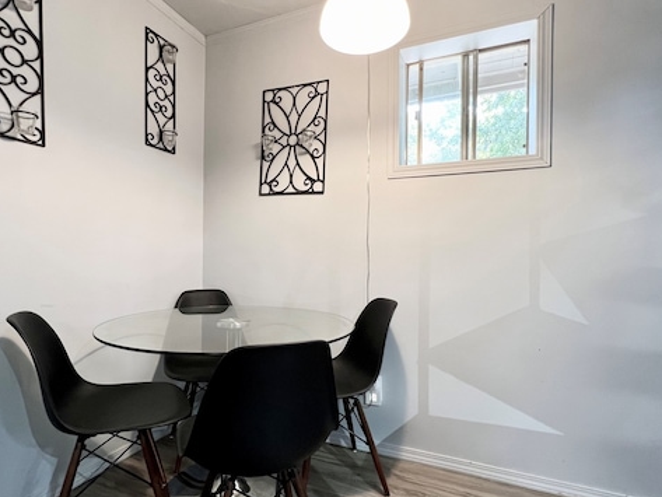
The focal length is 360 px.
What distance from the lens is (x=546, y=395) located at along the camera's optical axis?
1.90 metres

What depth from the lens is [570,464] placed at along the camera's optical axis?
6.07 ft

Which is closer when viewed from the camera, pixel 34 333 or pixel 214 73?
pixel 34 333

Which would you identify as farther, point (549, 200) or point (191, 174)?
point (191, 174)

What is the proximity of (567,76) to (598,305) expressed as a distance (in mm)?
1143

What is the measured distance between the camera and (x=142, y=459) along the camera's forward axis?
6.59ft

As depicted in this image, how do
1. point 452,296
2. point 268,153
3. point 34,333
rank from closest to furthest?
point 34,333
point 452,296
point 268,153

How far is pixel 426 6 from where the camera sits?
84.8 inches

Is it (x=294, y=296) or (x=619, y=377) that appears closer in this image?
(x=619, y=377)

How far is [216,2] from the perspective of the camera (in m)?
2.33

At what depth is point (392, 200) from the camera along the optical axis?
7.18ft

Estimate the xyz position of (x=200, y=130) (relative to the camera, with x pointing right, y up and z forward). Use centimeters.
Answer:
(-98, 87, 267)

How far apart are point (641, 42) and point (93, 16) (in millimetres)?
2702

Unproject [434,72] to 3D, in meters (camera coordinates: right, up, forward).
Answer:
(0.63, 1.10, 2.34)

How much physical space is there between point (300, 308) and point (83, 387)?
1231 millimetres

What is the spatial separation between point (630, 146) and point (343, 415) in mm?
2051

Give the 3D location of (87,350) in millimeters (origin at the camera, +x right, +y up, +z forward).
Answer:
(-1274, -534, 1799)

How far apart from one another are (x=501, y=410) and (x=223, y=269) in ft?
6.43

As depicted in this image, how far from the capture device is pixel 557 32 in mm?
1923

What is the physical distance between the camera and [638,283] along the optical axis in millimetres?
1777

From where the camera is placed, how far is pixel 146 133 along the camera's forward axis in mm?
2190

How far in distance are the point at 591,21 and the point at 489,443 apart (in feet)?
7.18

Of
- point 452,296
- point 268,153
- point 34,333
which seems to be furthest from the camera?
point 268,153
